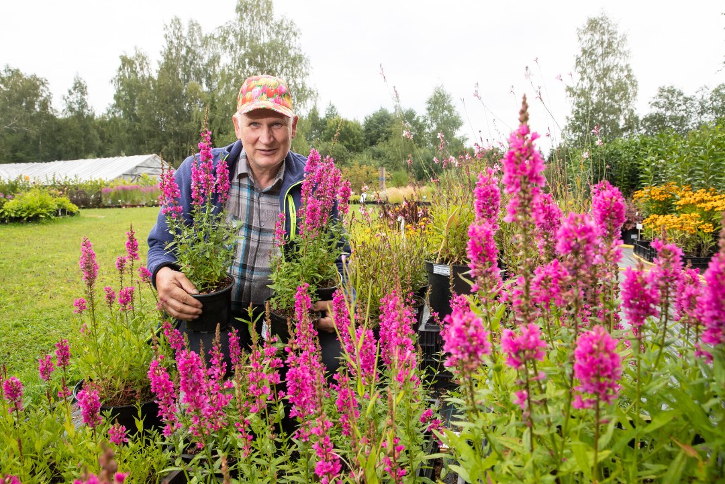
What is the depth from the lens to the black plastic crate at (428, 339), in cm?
349.4
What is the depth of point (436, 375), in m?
3.46
